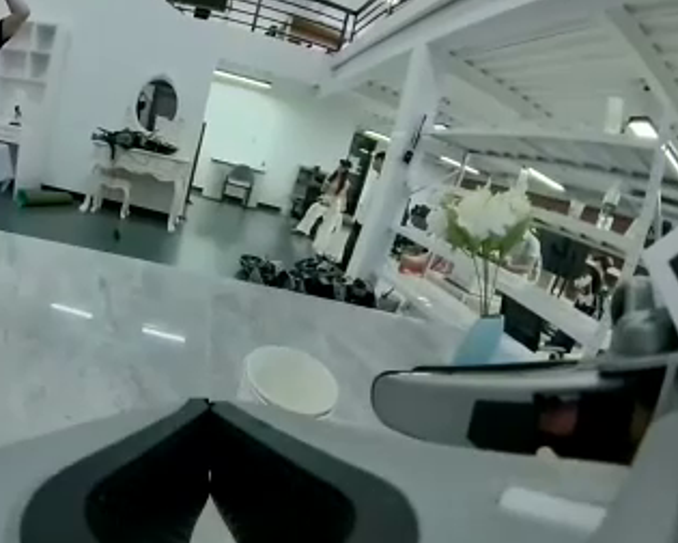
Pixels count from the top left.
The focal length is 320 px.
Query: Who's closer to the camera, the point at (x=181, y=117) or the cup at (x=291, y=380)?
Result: The cup at (x=291, y=380)
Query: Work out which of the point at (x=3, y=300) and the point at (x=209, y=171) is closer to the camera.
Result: The point at (x=3, y=300)
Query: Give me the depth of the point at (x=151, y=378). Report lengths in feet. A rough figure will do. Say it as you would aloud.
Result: One foot
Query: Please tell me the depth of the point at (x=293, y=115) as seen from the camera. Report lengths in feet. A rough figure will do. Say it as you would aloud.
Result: Seventeen feet
